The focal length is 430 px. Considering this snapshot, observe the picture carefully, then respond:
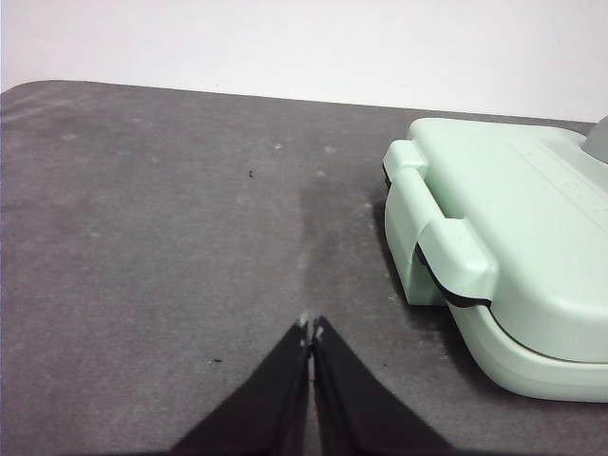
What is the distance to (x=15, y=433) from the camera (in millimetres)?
207

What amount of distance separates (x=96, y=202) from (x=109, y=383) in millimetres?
197

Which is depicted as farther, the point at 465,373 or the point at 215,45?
the point at 215,45

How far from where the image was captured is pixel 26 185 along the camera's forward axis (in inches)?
15.54

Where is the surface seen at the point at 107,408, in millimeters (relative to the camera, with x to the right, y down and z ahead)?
(-105, 93, 224)

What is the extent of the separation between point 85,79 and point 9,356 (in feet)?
1.77

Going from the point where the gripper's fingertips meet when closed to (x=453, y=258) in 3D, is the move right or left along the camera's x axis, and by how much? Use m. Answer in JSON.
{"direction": "right", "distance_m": 0.076}

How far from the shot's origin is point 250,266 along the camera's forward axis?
33.0 cm

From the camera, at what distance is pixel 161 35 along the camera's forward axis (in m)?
0.63

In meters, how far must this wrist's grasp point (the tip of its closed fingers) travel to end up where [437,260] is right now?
0.14

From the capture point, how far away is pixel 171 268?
319 mm

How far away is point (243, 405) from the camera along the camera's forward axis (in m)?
0.08

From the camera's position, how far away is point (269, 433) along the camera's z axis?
7.0cm

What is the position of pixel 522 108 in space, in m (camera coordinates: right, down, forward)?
(0.356, -0.202, 0.733)

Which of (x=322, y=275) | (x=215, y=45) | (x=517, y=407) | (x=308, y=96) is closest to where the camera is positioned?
(x=517, y=407)

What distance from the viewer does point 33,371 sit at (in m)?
0.24

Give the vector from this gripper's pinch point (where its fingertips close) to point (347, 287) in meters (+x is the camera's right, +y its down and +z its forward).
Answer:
(0.026, 0.014, 0.198)

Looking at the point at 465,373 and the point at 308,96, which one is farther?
the point at 308,96

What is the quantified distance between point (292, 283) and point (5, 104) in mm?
490

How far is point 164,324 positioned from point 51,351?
0.205 ft

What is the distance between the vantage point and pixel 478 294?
0.23 m

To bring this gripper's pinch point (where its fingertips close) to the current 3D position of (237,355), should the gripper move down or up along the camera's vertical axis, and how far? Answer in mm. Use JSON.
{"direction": "down", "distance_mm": 47}

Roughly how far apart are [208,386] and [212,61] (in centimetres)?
54.7

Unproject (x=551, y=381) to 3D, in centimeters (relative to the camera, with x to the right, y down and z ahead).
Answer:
(12.1, 7.7, 21.8)

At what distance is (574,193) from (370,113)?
16.72 inches

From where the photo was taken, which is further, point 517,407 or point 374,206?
point 374,206

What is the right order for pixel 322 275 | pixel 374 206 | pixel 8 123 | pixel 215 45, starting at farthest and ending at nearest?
pixel 215 45 > pixel 8 123 > pixel 374 206 > pixel 322 275
